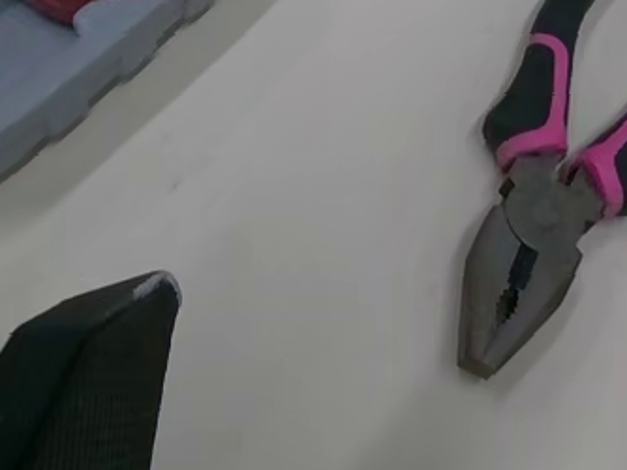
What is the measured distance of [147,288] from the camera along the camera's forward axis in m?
0.094

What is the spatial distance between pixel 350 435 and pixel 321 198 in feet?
0.200

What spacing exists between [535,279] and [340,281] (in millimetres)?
48

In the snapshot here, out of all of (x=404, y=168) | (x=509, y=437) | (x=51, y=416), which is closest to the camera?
(x=51, y=416)

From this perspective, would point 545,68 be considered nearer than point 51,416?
No

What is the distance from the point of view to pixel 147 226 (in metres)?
0.186

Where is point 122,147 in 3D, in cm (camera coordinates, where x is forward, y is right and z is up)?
(19.4, -4.9, 2.2)

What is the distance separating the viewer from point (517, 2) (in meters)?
0.225

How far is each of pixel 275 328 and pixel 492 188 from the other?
7.0 cm

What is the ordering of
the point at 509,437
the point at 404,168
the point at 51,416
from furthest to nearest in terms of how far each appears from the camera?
the point at 404,168 → the point at 509,437 → the point at 51,416

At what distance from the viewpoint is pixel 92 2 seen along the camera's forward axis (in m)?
0.195

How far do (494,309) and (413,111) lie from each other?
6.3 centimetres

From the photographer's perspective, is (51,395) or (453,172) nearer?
(51,395)

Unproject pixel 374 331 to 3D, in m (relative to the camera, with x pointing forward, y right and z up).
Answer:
(0.180, 0.015, -0.024)

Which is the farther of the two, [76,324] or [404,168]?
[404,168]

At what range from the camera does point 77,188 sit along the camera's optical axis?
18.8cm

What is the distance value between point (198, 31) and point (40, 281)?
0.266ft

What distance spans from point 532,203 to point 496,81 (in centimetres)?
4.7

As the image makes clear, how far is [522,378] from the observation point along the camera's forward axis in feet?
0.580

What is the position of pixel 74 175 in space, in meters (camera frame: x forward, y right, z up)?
(0.190, -0.059, 0.015)

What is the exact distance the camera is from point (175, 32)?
207 millimetres

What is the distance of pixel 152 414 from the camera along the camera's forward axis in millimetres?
94

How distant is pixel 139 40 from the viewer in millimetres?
198
